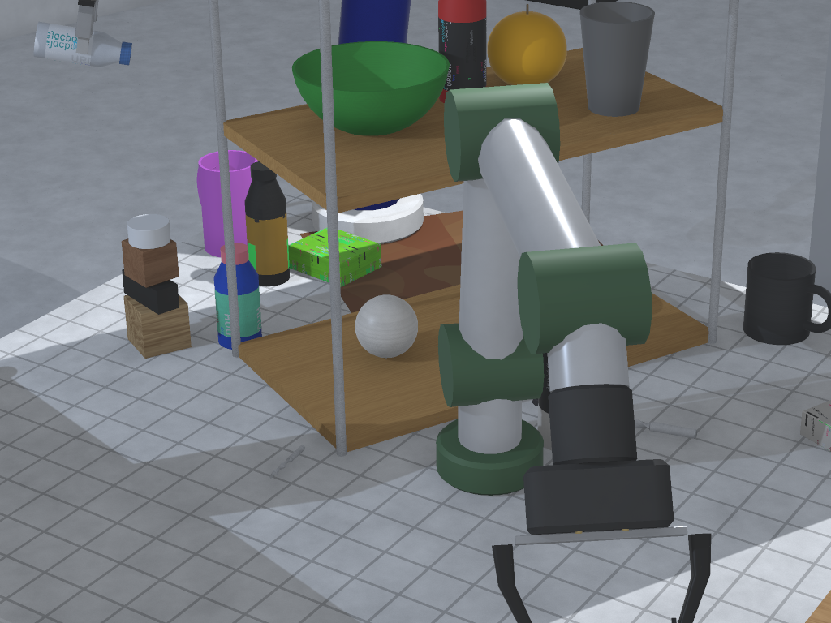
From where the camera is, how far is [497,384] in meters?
1.641

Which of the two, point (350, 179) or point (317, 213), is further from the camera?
point (317, 213)

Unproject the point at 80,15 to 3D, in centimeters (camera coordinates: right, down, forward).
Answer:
(-43.1, -38.2, 230.3)

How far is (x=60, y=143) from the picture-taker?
14.225ft

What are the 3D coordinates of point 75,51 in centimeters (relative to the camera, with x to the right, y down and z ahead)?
(-44.8, -34.2, 235.6)

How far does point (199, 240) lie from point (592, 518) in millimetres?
1032

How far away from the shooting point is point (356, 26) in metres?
2.100

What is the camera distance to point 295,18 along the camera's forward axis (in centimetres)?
522.1

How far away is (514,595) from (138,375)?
2.345ft

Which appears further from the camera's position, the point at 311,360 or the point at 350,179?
the point at 311,360

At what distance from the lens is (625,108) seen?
5.957ft

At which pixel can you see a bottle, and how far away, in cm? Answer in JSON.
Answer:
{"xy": [244, 298], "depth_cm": 193.0}

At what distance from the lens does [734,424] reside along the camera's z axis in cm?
179.5

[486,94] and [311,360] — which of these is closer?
[486,94]

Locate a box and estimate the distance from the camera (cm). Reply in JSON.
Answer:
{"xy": [351, 256], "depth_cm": 209.5}

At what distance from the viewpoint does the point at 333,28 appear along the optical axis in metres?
5.125

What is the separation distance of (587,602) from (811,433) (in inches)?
14.12

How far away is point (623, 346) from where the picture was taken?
133.5 cm

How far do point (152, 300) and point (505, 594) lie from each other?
2.405 ft
